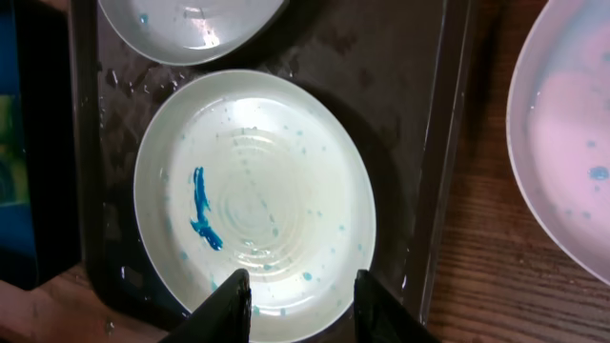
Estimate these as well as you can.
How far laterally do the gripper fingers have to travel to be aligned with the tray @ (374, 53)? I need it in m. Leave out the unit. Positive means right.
+0.042
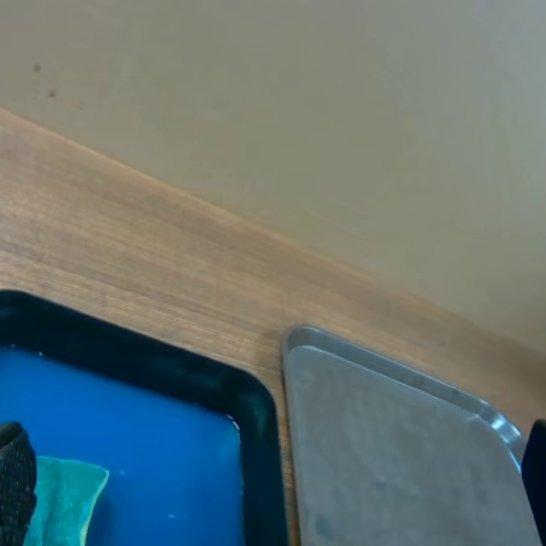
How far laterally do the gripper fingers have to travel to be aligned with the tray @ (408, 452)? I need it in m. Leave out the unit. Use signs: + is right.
+0.110
